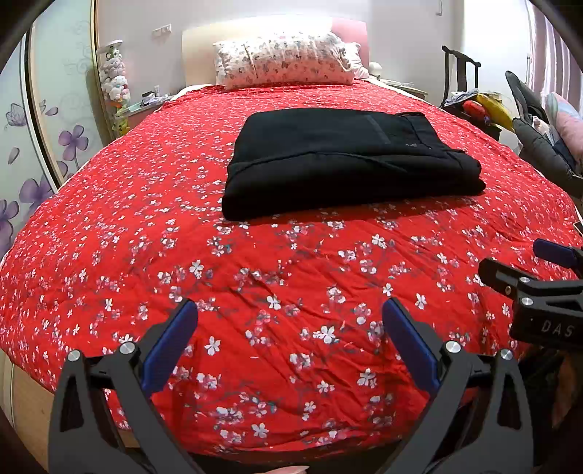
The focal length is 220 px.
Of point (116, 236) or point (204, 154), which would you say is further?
point (204, 154)

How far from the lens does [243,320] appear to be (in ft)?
0.389

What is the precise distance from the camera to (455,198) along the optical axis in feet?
0.637

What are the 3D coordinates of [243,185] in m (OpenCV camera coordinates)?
(-0.035, -0.040, 0.163)

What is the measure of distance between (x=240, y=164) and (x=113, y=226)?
152mm

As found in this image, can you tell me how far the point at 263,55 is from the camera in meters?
0.814

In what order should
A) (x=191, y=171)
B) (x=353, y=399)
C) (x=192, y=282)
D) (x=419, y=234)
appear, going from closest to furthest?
(x=353, y=399)
(x=192, y=282)
(x=419, y=234)
(x=191, y=171)

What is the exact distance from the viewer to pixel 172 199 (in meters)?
0.224

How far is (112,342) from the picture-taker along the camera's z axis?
0.102 metres

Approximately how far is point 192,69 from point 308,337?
1.870 m

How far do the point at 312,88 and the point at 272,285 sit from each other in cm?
102.0

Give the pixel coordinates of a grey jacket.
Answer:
[543,146]

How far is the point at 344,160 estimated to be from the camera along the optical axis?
0.533ft

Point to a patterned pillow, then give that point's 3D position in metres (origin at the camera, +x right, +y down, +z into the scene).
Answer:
[284,60], at (-0.029, -0.855, 0.830)

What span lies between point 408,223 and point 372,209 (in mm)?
33

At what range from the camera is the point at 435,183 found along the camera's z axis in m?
0.181

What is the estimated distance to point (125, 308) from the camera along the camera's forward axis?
0.396 feet

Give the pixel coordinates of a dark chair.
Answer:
[461, 80]

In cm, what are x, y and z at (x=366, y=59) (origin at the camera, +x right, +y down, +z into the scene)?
(60.6, -143.0, 129.7)

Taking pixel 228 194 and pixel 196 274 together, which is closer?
pixel 196 274

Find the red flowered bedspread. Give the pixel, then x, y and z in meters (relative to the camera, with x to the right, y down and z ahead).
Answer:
(255, 277), at (-0.022, 0.024, 0.136)
